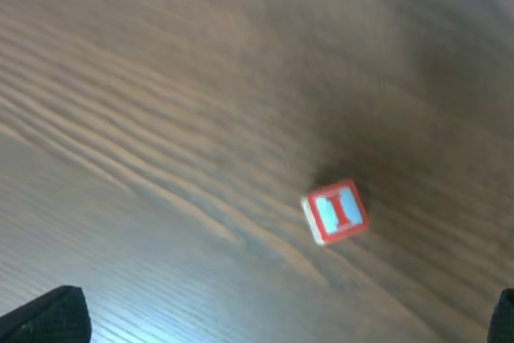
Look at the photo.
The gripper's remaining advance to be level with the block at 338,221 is 6 inches.
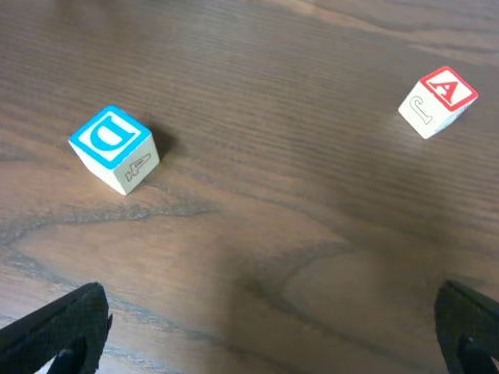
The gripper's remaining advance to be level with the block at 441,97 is 6 inches.
